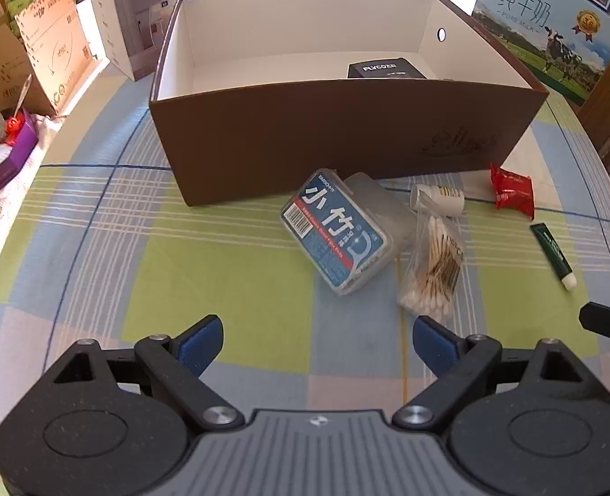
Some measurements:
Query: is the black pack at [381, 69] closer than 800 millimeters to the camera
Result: yes
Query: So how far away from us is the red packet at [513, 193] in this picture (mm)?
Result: 283
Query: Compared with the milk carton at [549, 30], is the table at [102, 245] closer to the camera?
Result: yes
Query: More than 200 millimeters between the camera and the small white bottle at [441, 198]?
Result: yes
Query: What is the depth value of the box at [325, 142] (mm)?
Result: 248
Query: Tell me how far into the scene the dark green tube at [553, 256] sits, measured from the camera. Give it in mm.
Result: 270
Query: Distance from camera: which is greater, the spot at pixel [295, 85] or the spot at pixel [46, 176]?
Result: spot at pixel [46, 176]
